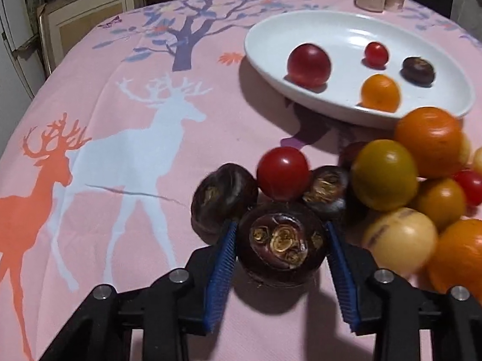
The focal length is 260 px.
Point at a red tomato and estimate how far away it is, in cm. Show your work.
Location: (283, 172)
Opposite edges: (256, 173), (310, 173)
Span in the image = 310 - 256 = 54 px
True span ≈ 2.9 cm
Distance from the camera = focal length · true span / span in the image = 260 · 2.9 / 54 = 14.0 cm
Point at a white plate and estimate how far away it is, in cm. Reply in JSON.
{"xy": [342, 33], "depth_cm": 33.5}
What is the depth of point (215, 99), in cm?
23.9
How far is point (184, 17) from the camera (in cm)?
39.5
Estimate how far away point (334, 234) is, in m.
0.104
